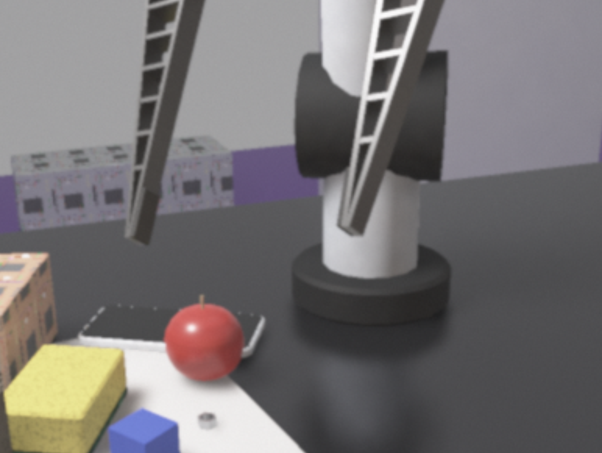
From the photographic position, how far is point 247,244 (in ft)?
3.263

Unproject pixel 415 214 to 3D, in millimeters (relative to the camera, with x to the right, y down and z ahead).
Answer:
(99, -10, 807)

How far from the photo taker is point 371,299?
30.52 inches

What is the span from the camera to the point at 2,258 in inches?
28.88

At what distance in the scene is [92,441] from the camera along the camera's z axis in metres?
0.582

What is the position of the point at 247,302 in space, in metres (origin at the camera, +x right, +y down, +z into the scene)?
(-0.050, 0.071, 0.839)

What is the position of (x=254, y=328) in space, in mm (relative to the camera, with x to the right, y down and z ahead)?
(-39, 87, 757)

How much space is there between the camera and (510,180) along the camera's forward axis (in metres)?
1.226

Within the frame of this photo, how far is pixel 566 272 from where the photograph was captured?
908 mm

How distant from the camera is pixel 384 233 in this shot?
0.790 metres

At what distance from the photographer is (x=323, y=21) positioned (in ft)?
2.439

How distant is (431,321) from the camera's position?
2.621ft
